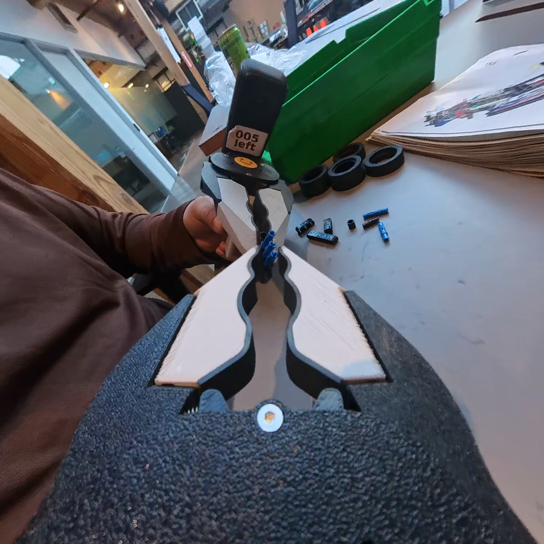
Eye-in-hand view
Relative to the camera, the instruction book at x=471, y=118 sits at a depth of 225 millimeters.
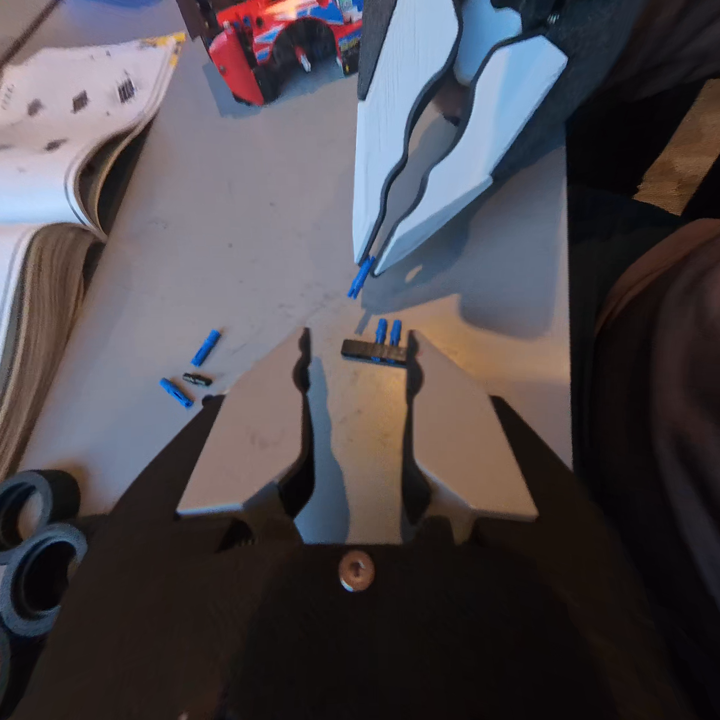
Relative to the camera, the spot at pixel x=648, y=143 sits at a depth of 674 millimeters.
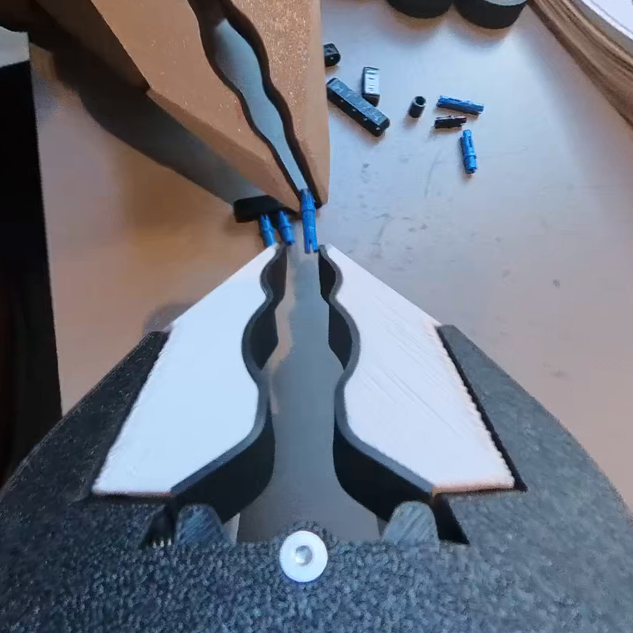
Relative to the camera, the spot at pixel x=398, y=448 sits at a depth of 71 millimeters.
